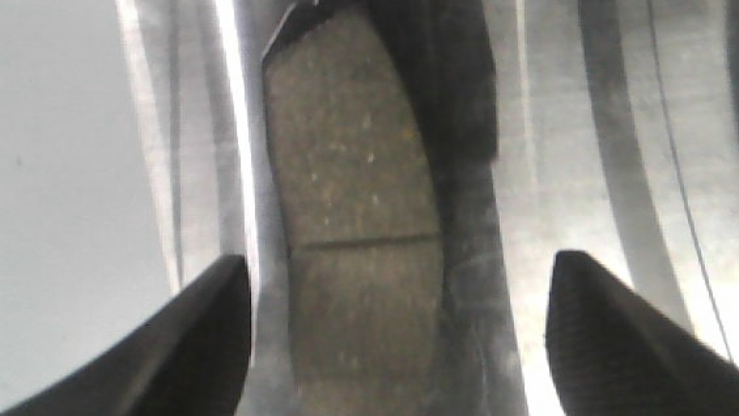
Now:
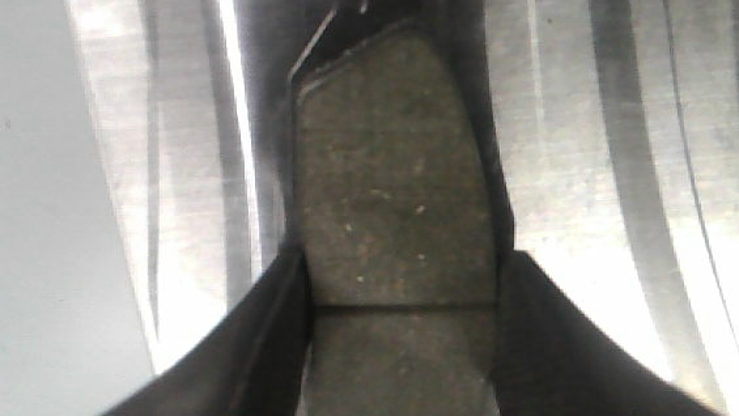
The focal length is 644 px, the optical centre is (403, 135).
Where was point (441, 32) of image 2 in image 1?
[425, 22]
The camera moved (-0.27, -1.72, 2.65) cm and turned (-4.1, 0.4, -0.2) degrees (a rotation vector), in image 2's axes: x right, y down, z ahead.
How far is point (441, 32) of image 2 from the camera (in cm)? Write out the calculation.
In image 1: (425, 22)
Lens distortion: small
Corrected for the turn = (425, 22) rotated by (4.1, -0.4, 0.2) degrees = (421, -26)
Parallax in y = -26 - 32 = -58 px
Pixels from centre = -26 - 135 = -161 px
Depth = (focal length * move down - pixels from centre * move ahead) / parallax = (644 * (-1.72) - (-161) * 2.65) / (-58) = (-1107.68 - (-426.65)) / (-58) = -681.03 / (-58) = 11.7 cm
